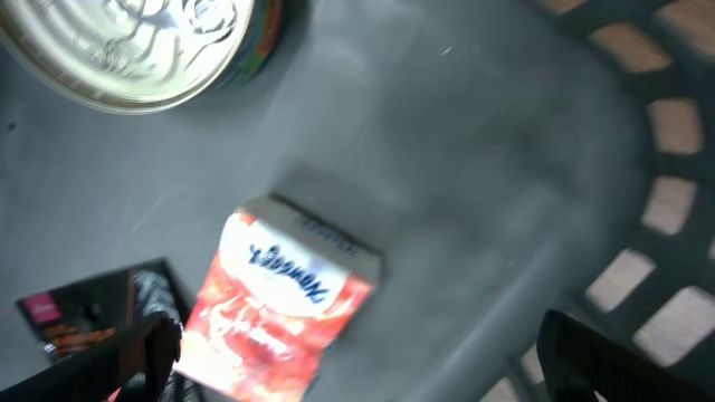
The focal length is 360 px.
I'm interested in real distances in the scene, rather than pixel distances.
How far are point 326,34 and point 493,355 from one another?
0.146 m

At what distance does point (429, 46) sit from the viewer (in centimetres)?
12.4

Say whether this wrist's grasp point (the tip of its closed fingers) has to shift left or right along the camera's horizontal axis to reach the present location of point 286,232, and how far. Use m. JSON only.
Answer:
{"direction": "left", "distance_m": 0.024}

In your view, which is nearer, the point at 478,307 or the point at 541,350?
the point at 541,350

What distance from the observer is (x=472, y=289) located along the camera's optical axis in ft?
0.496

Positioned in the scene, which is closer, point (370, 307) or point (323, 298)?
point (323, 298)

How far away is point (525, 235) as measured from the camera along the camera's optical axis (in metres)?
0.142

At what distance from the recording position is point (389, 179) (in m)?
0.139

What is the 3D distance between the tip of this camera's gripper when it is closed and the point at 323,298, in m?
0.033

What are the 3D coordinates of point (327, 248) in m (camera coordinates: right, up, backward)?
(-0.011, -0.017, -0.132)

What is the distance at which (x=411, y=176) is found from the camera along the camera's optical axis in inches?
5.45

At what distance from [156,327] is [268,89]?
85 millimetres

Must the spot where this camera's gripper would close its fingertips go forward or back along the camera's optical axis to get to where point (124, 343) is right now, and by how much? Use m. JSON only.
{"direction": "back", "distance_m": 0.020}

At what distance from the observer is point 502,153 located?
13.4cm

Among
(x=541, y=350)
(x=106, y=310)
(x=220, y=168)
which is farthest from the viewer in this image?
(x=106, y=310)

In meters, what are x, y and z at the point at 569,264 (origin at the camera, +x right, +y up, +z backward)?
(0.087, -0.025, -0.147)

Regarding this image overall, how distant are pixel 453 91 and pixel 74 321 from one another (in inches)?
7.73

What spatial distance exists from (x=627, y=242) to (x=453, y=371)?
9.4cm

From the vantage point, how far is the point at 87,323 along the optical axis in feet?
0.550

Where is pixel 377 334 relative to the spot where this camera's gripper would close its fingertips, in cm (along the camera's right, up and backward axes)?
(0.9, -2.5, -6.6)

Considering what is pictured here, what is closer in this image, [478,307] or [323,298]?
[323,298]

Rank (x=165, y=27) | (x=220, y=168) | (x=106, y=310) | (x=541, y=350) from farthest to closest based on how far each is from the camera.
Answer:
(x=106, y=310), (x=220, y=168), (x=165, y=27), (x=541, y=350)

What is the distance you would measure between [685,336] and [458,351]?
0.120 m

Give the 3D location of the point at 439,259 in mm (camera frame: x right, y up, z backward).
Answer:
(33, -24, -148)

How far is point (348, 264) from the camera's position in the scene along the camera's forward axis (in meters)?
0.131

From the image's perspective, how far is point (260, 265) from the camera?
124 mm

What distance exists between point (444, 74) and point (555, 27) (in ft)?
0.129
